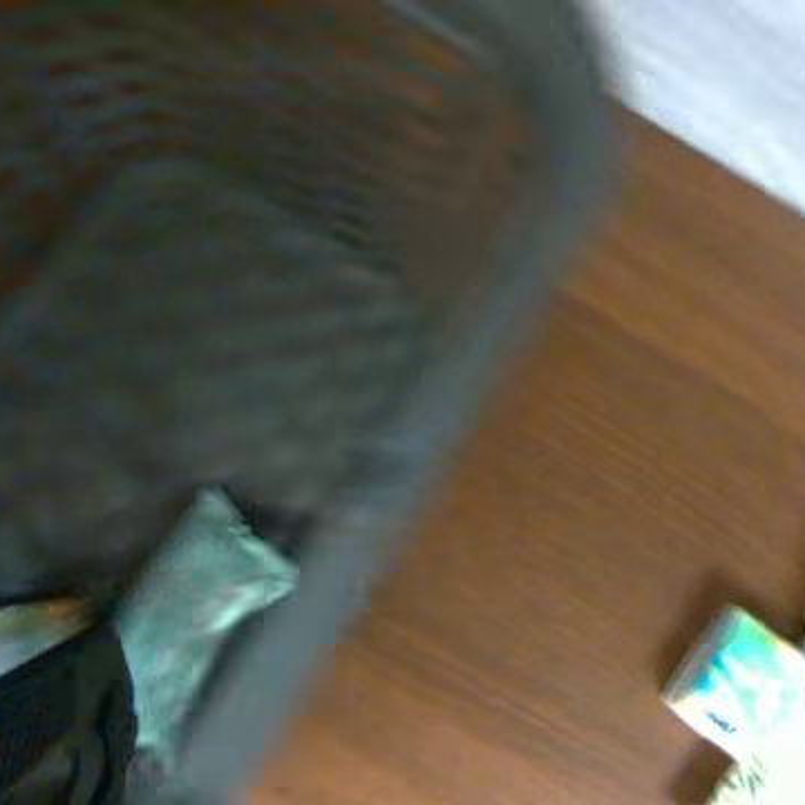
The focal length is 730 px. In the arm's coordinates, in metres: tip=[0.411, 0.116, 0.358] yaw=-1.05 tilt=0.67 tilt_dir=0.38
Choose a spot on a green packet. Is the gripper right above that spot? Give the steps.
Green packet: pixel (200, 609)
Spot straight below the gripper: (411, 577)
Offset right in the picture ≈ -0.106 m
Offset up in the picture ≈ -0.014 m
Picture right, in the arm's axes = (cos(yaw), sin(yaw)) = (cos(-1.05), sin(-1.05)) = (0.498, -0.867)
Picture up, in the arm's axes = (-sin(yaw), cos(yaw)) = (0.867, 0.498)
Move = offset right × picture right + offset up × picture up = -0.106 × (0.498, -0.867) + (-0.014) × (0.867, 0.498) = (-0.065, 0.085) m
Goal = tip + move = (0.411, 0.116) + (-0.065, 0.085) = (0.346, 0.201) m
Length of the move = √((-0.065)² + 0.085²) = 0.107 m
Lined up (within 0.02 m)? 0.107 ≥ 0.02, so no
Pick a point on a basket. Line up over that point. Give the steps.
Basket: pixel (524, 291)
Spot straight below the gripper: (411, 577)
Offset right in the picture ≈ 0.022 m
Offset up in the picture ≈ 0.084 m
Picture right, in the arm's axes = (cos(yaw), sin(yaw)) = (cos(-1.05), sin(-1.05)) = (0.498, -0.867)
Picture up, in the arm's axes = (-sin(yaw), cos(yaw)) = (0.867, 0.498)
Move = offset right × picture right + offset up × picture up = 0.022 × (0.498, -0.867) + 0.084 × (0.867, 0.498) = (0.084, 0.023) m
Goal = tip + move = (0.411, 0.116) + (0.084, 0.023) = (0.495, 0.139) m
Length of the move = √(0.084² + 0.023²) = 0.087 m
Lined up before moving (within 0.02 m)? 0.087 ≥ 0.02, so no
